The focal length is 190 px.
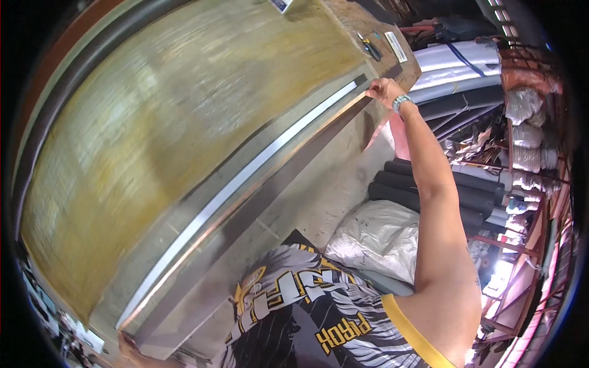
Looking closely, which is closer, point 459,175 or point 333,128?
point 333,128

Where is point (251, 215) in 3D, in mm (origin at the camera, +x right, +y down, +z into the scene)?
(-115, 63, 467)

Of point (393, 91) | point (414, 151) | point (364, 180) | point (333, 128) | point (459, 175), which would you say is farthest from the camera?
point (364, 180)

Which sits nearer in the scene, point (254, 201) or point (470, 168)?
point (254, 201)

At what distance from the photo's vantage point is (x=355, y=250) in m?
1.41

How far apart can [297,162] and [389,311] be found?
0.41 meters

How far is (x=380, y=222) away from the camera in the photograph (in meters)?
1.37

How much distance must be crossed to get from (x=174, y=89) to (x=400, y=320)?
22.76 inches

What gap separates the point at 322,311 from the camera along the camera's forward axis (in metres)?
0.20

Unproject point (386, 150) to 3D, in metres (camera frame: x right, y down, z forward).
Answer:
(1.029, -0.470, 1.954)

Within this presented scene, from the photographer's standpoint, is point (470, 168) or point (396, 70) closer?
point (396, 70)

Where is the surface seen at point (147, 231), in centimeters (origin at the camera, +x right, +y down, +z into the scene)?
(-35.2, 9.5, 33.2)

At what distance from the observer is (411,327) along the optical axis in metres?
0.13

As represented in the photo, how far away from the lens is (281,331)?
18.5 cm

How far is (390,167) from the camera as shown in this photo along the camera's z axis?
1.83 meters

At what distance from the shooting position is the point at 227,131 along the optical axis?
405mm

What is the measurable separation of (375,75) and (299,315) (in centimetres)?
78.4

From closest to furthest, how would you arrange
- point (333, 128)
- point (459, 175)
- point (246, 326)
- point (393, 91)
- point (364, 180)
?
1. point (246, 326)
2. point (393, 91)
3. point (333, 128)
4. point (459, 175)
5. point (364, 180)

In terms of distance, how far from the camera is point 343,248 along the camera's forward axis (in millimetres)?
1474

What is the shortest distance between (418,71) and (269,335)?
1.33 meters

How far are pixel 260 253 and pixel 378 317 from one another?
1.211 feet

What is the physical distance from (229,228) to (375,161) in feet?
5.95

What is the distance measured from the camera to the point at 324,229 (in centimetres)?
162.2
